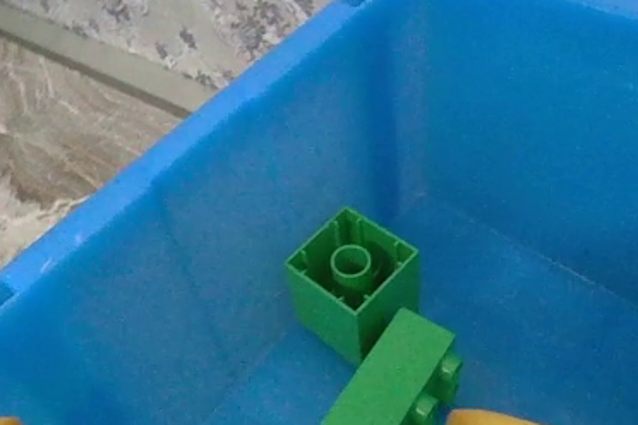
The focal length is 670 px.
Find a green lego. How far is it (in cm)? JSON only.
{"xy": [354, 271], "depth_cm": 22.6}
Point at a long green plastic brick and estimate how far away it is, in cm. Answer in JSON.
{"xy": [385, 412], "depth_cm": 19.5}
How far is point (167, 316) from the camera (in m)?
0.200
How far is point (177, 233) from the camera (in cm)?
18.6
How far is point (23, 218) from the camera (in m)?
0.327
